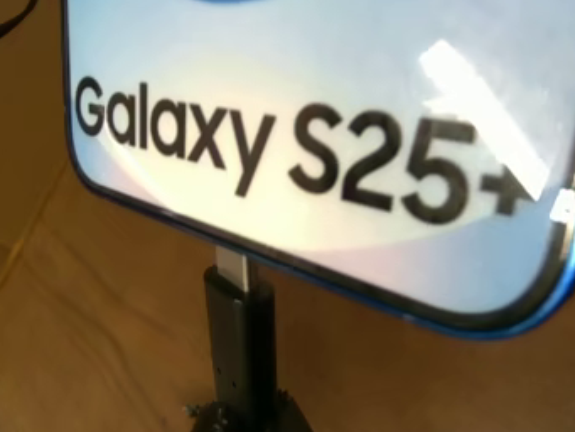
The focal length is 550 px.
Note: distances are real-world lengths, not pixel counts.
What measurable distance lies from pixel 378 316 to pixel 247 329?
34.0 centimetres

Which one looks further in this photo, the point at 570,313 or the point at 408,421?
the point at 408,421

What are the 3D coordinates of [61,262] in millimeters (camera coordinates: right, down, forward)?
(-315, 64, 733)

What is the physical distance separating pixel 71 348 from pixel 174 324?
0.186 meters

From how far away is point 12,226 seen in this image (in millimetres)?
817

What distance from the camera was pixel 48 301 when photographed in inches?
28.23

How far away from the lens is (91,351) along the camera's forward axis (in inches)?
24.00

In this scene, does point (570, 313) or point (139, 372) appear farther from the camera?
point (139, 372)

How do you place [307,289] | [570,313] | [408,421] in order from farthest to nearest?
[307,289] > [408,421] > [570,313]

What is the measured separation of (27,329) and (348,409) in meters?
0.522

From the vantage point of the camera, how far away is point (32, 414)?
63.9 cm

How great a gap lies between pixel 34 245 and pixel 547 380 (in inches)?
28.47

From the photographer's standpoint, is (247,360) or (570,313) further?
(570,313)

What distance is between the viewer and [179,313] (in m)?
0.543

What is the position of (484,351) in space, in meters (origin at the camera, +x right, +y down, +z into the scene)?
(0.124, 0.086, 0.354)

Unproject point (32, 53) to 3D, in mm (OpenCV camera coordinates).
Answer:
(-371, -237, 774)

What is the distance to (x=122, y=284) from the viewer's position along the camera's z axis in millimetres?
625

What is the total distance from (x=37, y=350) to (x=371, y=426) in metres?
0.496

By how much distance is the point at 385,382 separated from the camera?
0.385 m

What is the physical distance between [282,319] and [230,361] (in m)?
0.382

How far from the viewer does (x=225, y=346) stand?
0.085 meters

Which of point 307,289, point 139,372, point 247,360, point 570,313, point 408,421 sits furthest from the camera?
point 139,372

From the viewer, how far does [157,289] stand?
1.903 feet
